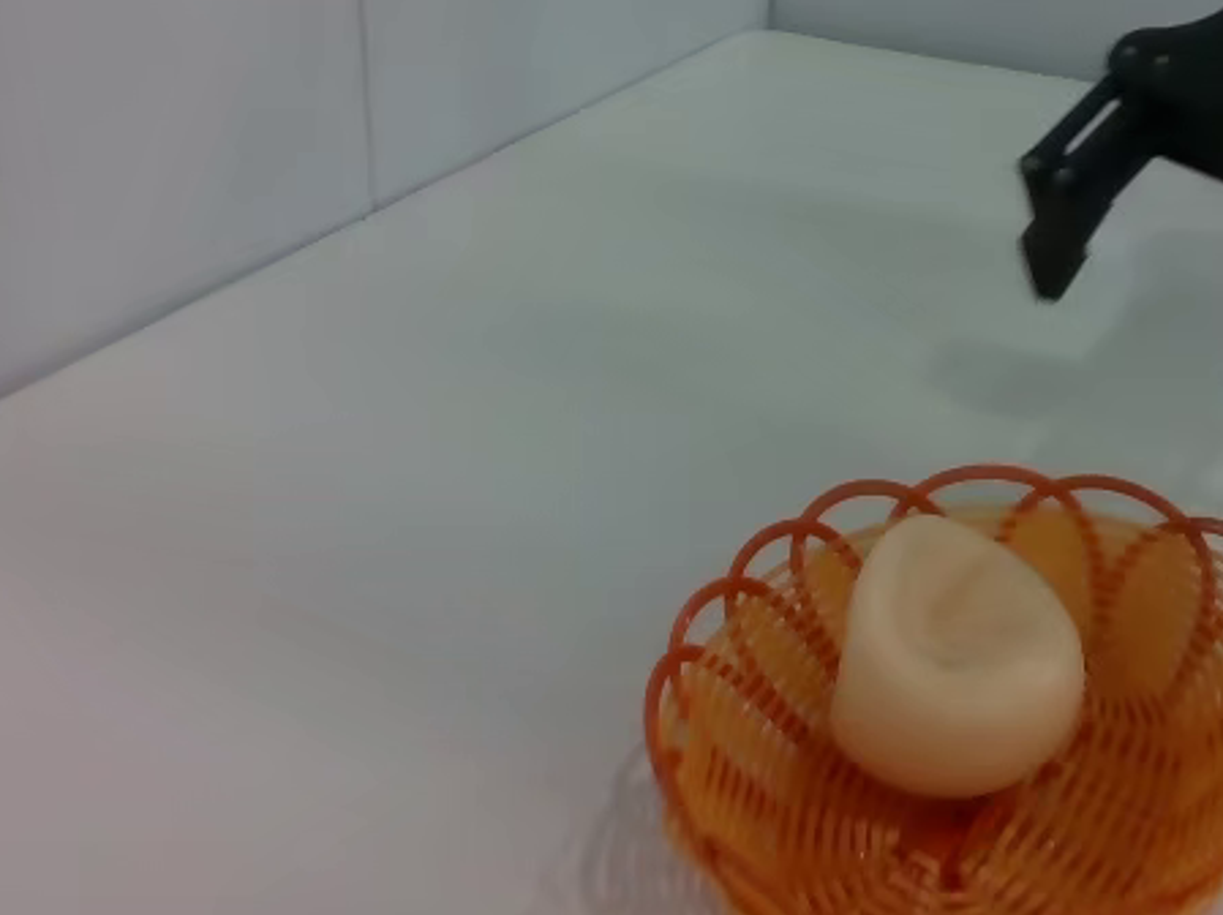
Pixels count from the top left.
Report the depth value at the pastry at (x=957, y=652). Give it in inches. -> 13.6 in.
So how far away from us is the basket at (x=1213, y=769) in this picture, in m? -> 0.346 m.
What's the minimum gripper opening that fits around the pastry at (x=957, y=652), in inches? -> 2.1 in.
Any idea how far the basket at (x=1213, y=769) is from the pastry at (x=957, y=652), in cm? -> 5.8 cm.
